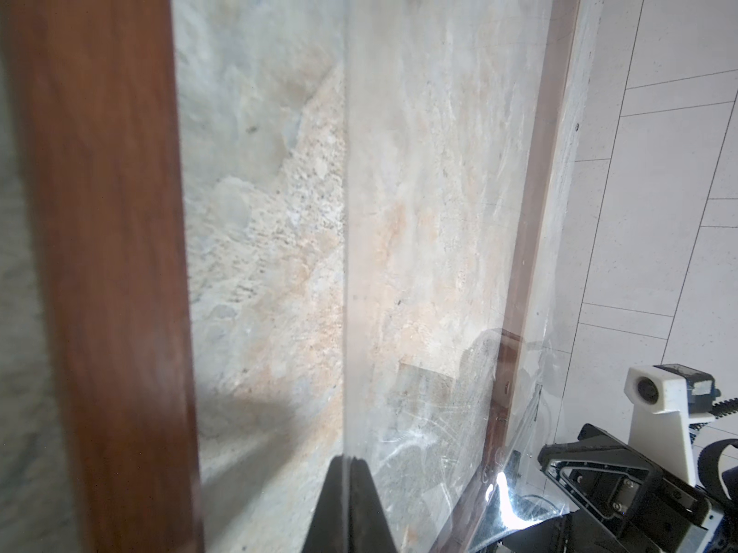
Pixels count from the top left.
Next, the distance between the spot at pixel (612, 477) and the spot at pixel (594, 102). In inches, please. about 22.3 inches
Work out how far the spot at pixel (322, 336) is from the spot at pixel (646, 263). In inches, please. about 26.9 inches
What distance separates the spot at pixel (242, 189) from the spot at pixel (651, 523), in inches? about 15.5 inches
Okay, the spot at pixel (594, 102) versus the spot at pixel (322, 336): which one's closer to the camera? the spot at pixel (322, 336)
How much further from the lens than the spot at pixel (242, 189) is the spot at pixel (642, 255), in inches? about 19.9 inches
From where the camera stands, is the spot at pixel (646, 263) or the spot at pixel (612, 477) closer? the spot at pixel (612, 477)
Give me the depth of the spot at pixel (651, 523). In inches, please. about 10.6 inches
